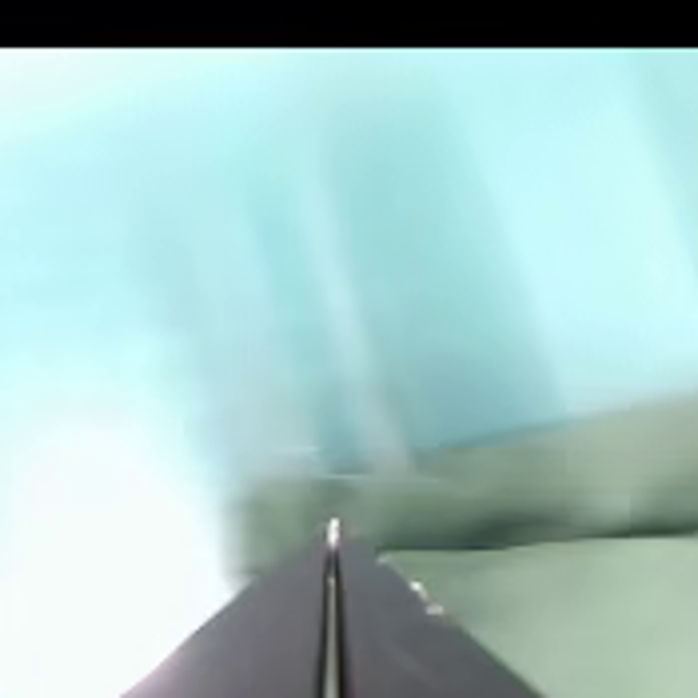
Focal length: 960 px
1. Distance of pixel column 508, row 356 from the lens?
Somewhere near 17.2 inches.
2. Give me the depth of pixel column 460, row 412.
I'd estimate 17.0 inches.
3. How far is pixel column 73, row 508 from me, looking through this camera?
16.9 inches from the camera.
